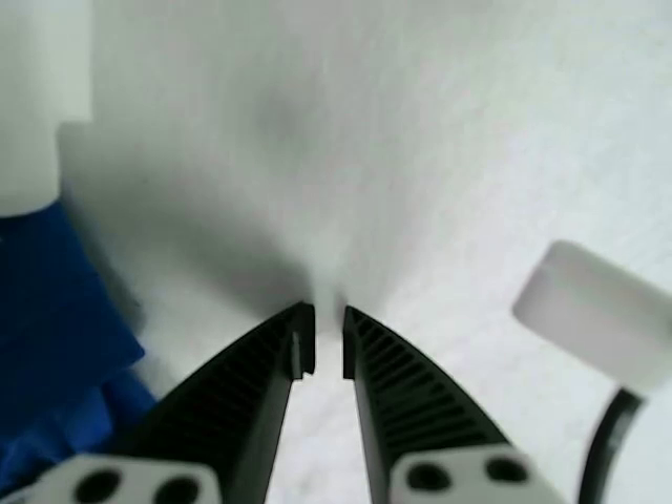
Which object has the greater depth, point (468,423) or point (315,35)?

point (315,35)

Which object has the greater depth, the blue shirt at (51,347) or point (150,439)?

blue shirt at (51,347)

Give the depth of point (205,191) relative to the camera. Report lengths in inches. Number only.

5

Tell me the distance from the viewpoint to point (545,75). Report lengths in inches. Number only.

5

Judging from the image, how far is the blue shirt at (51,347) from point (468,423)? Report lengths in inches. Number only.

4

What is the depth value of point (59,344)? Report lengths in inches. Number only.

4

